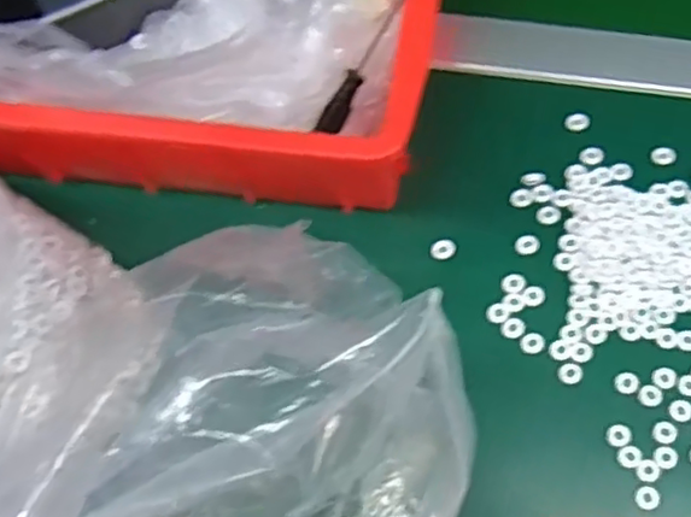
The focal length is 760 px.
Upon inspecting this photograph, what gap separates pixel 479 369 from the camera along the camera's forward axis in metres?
0.389

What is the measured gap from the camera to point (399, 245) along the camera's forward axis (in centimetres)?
41.6

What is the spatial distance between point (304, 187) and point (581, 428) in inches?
7.53

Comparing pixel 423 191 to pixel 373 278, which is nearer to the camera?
pixel 373 278

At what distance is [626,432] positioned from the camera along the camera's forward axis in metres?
0.365

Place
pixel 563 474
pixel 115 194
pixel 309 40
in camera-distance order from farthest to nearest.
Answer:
pixel 115 194 > pixel 309 40 > pixel 563 474

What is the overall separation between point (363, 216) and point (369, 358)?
0.149 m

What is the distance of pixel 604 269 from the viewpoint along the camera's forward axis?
1.279 ft

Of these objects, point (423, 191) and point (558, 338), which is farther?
point (423, 191)

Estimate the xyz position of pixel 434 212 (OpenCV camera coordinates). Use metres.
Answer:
(0.051, -0.026, 0.423)

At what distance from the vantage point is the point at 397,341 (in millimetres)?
288

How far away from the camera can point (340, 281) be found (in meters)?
0.388

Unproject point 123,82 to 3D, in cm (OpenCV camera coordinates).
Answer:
(-9.3, -7.6, 34.1)

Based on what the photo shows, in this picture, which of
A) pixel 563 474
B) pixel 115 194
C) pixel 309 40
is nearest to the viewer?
pixel 563 474

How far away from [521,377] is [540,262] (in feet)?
0.210

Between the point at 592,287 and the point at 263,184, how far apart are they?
0.607 ft

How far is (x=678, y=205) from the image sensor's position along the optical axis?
15.54 inches

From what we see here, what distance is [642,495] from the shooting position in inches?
13.95

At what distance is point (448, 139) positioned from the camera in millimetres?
437

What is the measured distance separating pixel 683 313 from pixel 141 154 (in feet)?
0.990

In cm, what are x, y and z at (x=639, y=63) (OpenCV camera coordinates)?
(21.9, -14.6, 53.3)

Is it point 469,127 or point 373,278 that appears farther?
point 469,127

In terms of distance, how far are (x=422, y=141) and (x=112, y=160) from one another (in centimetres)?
16.9
